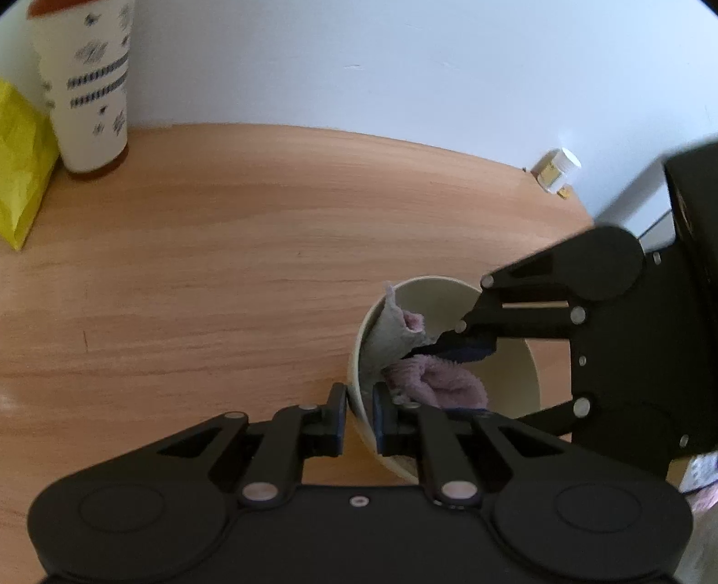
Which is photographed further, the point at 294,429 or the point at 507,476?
the point at 294,429

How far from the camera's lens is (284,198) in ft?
1.047

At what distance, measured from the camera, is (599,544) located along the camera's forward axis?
3.6 centimetres

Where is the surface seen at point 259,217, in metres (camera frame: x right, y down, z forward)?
(-0.088, -0.067, 0.299)

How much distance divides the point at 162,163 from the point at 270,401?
25.6cm

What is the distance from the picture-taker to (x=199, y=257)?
0.852 ft

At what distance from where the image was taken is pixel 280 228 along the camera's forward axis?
0.300m

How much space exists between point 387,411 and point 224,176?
0.940 ft

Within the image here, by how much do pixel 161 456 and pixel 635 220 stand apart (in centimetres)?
92.1

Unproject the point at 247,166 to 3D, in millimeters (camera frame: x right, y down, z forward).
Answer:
(-111, -127, 326)

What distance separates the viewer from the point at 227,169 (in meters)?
0.316

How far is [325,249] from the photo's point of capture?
30.4 centimetres

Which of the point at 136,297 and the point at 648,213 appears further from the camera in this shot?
the point at 648,213

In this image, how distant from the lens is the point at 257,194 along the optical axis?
31.1 centimetres

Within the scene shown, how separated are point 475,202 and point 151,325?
383mm

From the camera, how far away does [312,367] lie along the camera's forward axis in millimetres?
248

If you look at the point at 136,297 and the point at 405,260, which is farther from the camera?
the point at 405,260

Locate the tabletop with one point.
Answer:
[224, 270]
